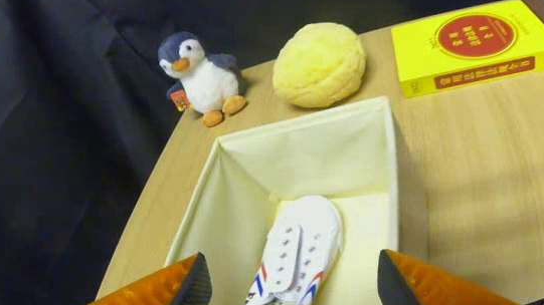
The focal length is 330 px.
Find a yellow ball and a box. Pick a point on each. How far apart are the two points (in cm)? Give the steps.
Yellow ball: at (321, 60), depth ≈ 49.5 cm
Box: at (330, 154), depth ≈ 33.3 cm
Offset in the image plane ≈ 14.8 cm
Depth offset = 49.5 - 33.3 = 16.2 cm
Straight-line distance = √(offset in the image plane² + depth offset²) = √(14.8² + 16.2²) = 21.9 cm
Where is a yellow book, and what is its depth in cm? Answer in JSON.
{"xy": [486, 43], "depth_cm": 43.1}
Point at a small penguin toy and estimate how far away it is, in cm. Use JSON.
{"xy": [200, 70], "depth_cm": 65.7}
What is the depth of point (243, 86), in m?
0.758
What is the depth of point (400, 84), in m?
0.470
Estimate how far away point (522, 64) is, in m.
0.388
